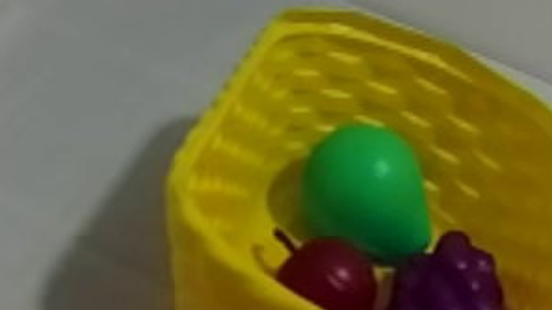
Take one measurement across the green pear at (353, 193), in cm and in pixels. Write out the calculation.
True span ≈ 6.7 cm
Endpoints: (300, 200), (423, 186)
Span in pixels = sqrt((423 - 300)^2 + (200 - 186)^2) = 124 px
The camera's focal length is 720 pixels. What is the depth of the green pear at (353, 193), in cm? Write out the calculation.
Depth = focal length * true span / span in pixels = 720 * 6.7 / 124 = 38.9 cm
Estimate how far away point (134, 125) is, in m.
0.450
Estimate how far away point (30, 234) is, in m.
0.359
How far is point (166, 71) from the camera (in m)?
0.505
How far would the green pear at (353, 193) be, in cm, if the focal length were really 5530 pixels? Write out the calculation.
Depth = focal length * true span / span in pixels = 5530 * 6.7 / 124 = 298.8 cm
